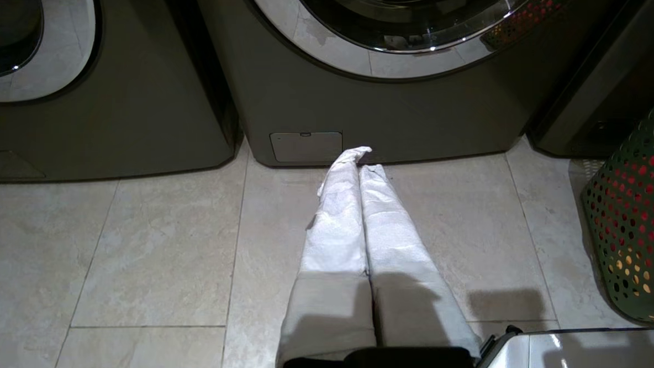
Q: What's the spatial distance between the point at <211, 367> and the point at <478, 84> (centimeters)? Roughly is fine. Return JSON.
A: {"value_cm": 77}
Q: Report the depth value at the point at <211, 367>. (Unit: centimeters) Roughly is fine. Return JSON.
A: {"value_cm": 70}
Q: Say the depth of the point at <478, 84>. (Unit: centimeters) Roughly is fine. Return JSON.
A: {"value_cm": 71}
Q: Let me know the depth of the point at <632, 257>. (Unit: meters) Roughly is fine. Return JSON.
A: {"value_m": 0.66}
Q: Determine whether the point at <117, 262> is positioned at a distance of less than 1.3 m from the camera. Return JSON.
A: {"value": true}
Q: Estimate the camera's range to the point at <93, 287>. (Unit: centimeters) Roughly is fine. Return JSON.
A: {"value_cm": 79}
